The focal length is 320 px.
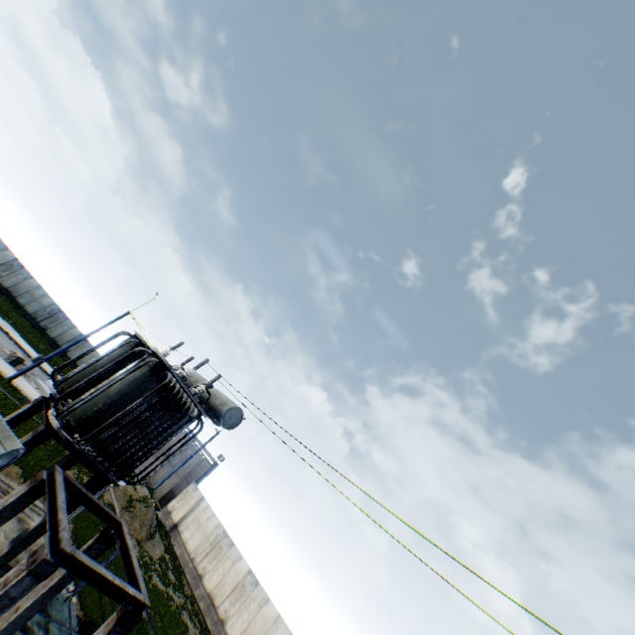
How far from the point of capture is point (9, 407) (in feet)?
54.6

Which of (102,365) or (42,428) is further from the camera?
(102,365)

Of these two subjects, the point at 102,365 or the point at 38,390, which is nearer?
the point at 102,365

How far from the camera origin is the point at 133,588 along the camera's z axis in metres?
5.81

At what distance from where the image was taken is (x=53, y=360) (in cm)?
3422

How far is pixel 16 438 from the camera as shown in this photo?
5359 millimetres

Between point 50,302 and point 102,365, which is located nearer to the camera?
point 102,365

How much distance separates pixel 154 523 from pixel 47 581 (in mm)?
18931

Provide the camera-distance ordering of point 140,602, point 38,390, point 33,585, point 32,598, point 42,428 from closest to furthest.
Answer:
point 33,585
point 140,602
point 32,598
point 42,428
point 38,390

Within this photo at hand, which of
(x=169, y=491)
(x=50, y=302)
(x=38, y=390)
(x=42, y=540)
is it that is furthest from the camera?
(x=50, y=302)

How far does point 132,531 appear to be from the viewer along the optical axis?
65.1 ft

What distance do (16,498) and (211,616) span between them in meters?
21.3

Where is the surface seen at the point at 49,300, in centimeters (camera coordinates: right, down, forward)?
(-3289, -213, 3891)

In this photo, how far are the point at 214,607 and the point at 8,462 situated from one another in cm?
2260

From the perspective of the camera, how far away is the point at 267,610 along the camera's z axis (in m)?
19.7

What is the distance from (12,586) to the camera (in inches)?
178

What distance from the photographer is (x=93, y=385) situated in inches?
395

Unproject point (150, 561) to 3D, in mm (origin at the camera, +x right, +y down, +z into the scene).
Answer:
(-10375, 15116, 19703)

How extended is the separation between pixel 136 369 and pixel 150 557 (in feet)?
61.7

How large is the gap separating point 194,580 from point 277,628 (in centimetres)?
740

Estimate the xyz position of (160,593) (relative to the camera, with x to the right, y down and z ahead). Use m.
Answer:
(-8.58, 15.08, 17.33)

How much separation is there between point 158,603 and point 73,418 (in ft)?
47.9

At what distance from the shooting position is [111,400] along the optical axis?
833 cm
